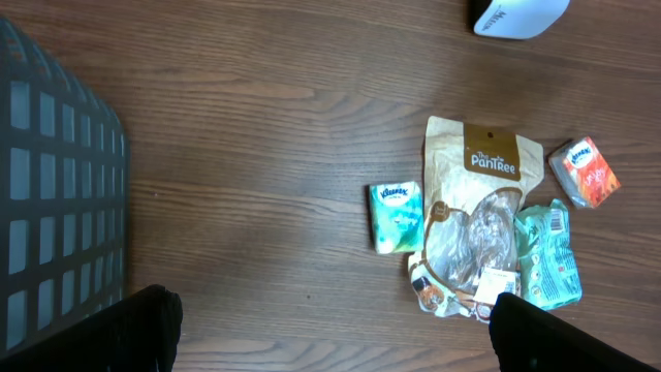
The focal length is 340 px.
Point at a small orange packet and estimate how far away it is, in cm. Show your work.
Position in the image: (579, 165)
Edges: (565, 146), (602, 202)
Span in the image = sqrt((602 - 565)^2 + (202 - 146)^2) = 67 px
Physical span: about 8.2 cm
Distance from the camera = focal length * physical span / span in the image = 340 * 8.2 / 67 = 41.6 cm
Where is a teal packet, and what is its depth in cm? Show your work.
Position in the image: (552, 289)
Edges: (536, 206), (554, 307)
Span in the image = sqrt((554 - 536)^2 + (307 - 206)^2) = 103 px
Physical span: about 11.8 cm
Distance from the camera = focal length * physical span / span in the image = 340 * 11.8 / 103 = 39.0 cm
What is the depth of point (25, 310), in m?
0.165
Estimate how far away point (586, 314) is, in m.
0.426
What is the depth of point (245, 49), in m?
0.372
